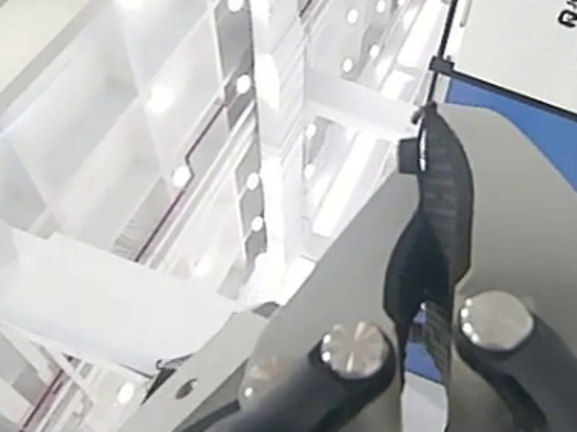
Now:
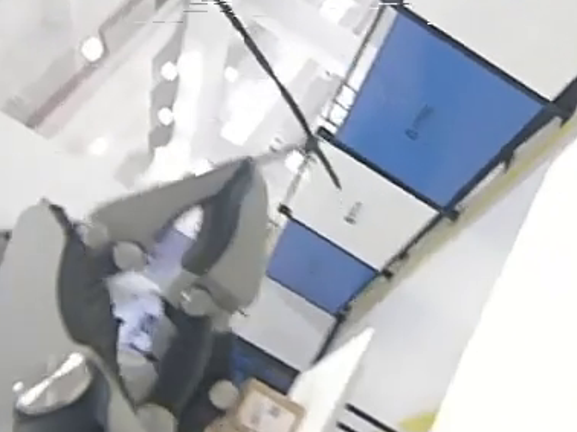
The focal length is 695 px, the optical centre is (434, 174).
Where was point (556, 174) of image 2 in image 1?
out of view
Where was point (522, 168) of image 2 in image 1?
out of view
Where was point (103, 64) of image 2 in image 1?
[192, 188]
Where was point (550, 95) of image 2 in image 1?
out of view
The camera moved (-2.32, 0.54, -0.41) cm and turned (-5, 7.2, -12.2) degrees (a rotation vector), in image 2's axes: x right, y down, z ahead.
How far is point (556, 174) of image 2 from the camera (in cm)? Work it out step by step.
Same point in image 1: out of view, so can't triangulate
Depth by eye ≈ 69.3 cm
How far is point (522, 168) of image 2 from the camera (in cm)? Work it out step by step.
Same point in image 1: out of view, so can't triangulate
Depth by eye ≈ 342.3 cm
